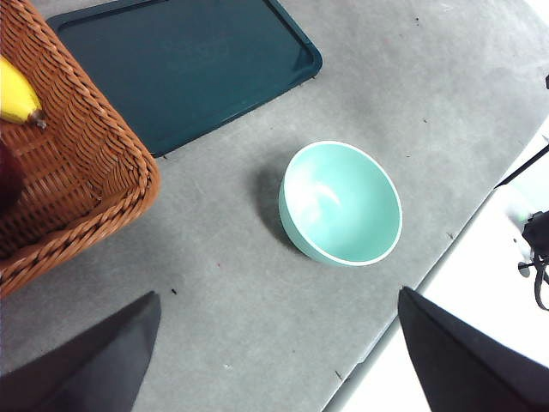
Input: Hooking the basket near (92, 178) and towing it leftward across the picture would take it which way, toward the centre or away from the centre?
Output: Away from the centre.
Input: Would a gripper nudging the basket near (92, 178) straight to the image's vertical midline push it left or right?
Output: Right.
